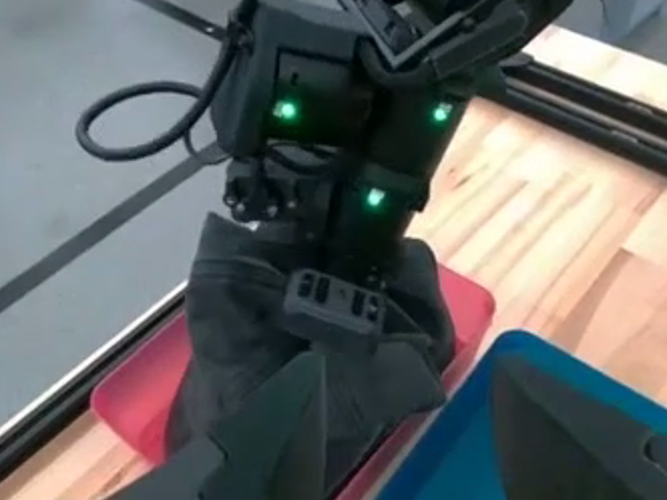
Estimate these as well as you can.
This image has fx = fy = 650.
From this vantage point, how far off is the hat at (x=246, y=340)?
Its depth is about 42 centimeters.
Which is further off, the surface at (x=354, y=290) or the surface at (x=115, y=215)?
That's the surface at (x=115, y=215).
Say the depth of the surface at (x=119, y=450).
Roughly 49 centimeters from the viewpoint.
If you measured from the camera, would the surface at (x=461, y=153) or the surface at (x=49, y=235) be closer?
The surface at (x=461, y=153) is in front.
